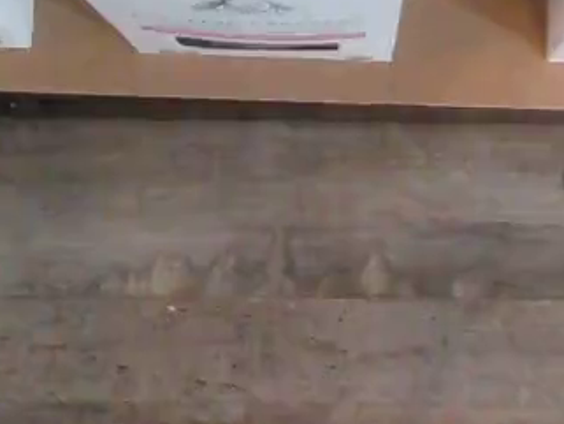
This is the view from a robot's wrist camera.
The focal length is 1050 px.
How far apart are the point at x=224, y=125 and the point at x=181, y=222 in real space, point to point?
Answer:
Approx. 5.6 centimeters
Estimate how far from the lens the point at x=181, y=222 is.
Answer:
Approx. 56.5 centimeters
What's the distance between the point at x=46, y=175 and the point at x=132, y=6?
Answer:
Approx. 19.3 centimeters
Could you tell me how far apart the point at x=510, y=46 and the point at x=447, y=62 really are?
Answer:
Approx. 3.1 centimeters
Along the camera's optical axis, how much farther is the point at x=510, y=46 than the point at x=132, y=6?
Answer:
Approx. 9.1 centimeters
